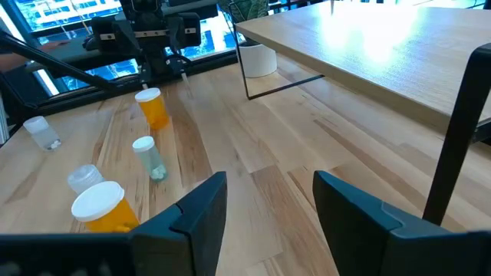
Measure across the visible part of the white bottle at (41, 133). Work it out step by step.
Actual size ≈ 3.5 cm
Endpoints: (34, 139), (50, 127)
Size in the image = sqrt((50 - 34)^2 + (139 - 127)^2) = 20 px
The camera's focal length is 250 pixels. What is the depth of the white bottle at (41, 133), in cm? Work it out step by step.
Distance from the camera = focal length * actual size / size in the image = 250 * 3.5 / 20 = 43.8 cm
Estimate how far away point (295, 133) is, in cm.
38.0
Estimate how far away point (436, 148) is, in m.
0.31
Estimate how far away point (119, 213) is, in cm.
23.9
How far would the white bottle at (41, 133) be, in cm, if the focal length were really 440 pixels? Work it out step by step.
Distance from the camera = focal length * actual size / size in the image = 440 * 3.5 / 20 = 77.0 cm
